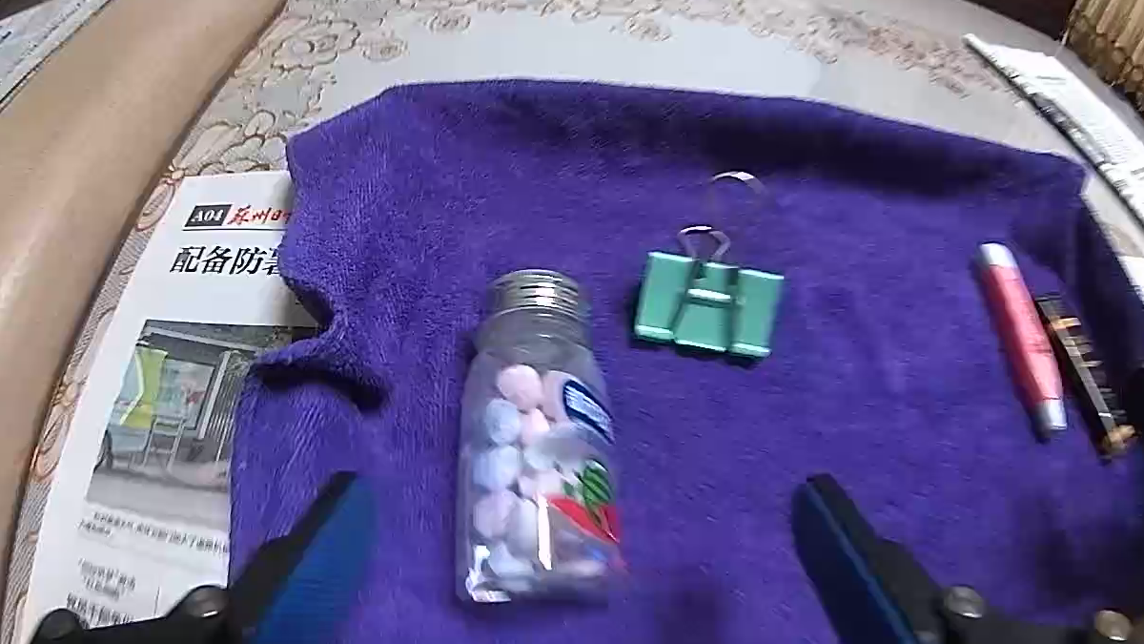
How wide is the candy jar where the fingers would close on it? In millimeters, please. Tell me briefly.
My estimate is 35 millimeters.
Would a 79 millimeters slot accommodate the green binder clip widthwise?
Yes
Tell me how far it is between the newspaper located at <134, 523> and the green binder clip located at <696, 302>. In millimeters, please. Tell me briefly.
About 186 millimeters.
